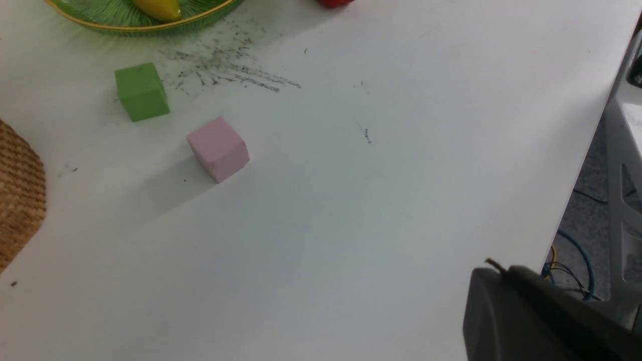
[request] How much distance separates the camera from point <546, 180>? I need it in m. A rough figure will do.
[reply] 0.41 meters.
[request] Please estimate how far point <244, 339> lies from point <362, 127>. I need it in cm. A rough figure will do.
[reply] 22 centimeters.
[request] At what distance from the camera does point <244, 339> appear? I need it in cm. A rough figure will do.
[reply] 33 centimeters.
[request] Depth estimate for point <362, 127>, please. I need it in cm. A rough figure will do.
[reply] 43 centimeters.
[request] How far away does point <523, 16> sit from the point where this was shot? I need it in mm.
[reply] 521 millimeters.
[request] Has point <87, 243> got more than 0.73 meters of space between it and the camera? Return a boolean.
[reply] False
